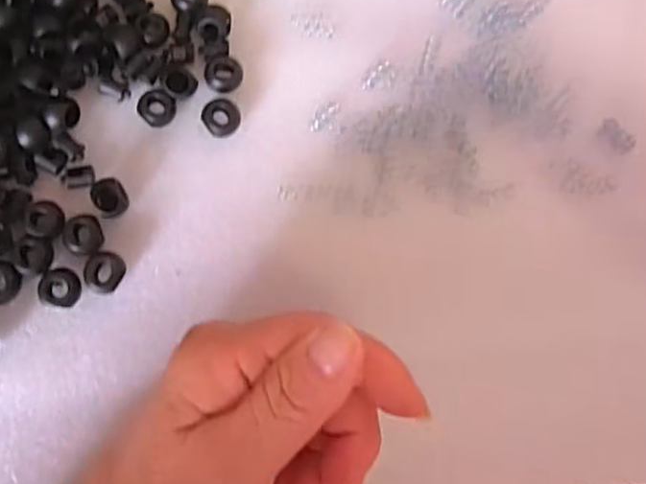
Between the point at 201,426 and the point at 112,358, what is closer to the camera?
the point at 201,426

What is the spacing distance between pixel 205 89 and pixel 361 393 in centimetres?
14.6

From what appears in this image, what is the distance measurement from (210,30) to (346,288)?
131 millimetres

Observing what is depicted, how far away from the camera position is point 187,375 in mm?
226

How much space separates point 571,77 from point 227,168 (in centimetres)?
16.7

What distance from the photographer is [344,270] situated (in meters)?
0.305

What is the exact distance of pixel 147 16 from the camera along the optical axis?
11.59 inches

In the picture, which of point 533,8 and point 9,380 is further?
point 533,8

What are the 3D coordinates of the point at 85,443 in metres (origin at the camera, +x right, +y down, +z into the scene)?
(-0.098, 0.080, 0.281)

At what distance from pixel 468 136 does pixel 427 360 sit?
0.330 feet

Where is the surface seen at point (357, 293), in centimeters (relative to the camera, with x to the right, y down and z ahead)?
(1.3, 2.0, 30.5)

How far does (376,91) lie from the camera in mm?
314

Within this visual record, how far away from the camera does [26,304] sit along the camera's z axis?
0.922 ft

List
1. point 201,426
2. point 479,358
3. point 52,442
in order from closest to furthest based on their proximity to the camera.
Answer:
point 201,426
point 52,442
point 479,358

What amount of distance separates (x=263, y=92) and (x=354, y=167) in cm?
5.4

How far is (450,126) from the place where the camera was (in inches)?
12.48

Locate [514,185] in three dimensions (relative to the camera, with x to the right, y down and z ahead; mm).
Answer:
(84, -28, 318)

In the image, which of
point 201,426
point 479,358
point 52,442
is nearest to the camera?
point 201,426

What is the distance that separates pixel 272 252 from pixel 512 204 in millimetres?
110

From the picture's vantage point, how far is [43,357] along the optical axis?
0.282 meters

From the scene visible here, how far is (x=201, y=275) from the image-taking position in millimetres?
297

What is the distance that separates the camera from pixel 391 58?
31.7cm

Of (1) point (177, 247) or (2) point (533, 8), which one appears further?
(2) point (533, 8)
